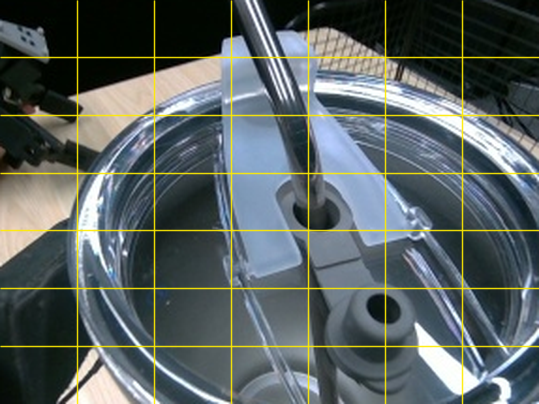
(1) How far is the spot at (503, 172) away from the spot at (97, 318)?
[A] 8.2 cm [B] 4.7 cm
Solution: A
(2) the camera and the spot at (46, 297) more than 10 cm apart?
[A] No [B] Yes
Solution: A
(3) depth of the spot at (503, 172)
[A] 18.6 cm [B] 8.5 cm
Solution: B
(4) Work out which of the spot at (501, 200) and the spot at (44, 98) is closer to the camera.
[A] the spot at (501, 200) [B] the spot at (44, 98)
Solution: A
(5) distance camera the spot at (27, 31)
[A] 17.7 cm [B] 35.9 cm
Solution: B
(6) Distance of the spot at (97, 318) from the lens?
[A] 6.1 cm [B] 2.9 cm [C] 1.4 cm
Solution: A
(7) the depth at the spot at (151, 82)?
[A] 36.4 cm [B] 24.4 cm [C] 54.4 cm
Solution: C
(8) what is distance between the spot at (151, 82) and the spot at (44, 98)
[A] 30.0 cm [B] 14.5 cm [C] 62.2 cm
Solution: B
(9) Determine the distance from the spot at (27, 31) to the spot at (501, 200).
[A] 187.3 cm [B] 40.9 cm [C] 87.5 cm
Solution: B
